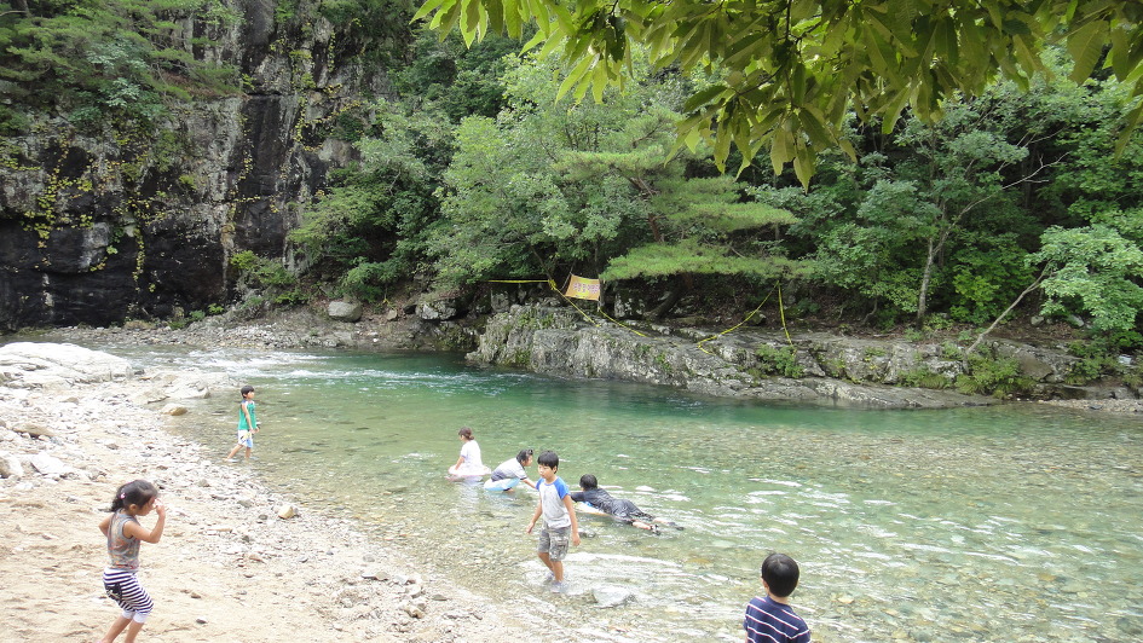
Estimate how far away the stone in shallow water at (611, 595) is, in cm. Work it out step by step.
Edges: (593, 597), (635, 595)
Real span: about 31.7 cm
Span in pixels = sqrt((635 - 593)^2 + (597 - 595)^2) = 42 px
Focal length: about 620 px
Distance = focal length * real span / span in pixels = 620 * 31.7 / 42 = 468.0 cm
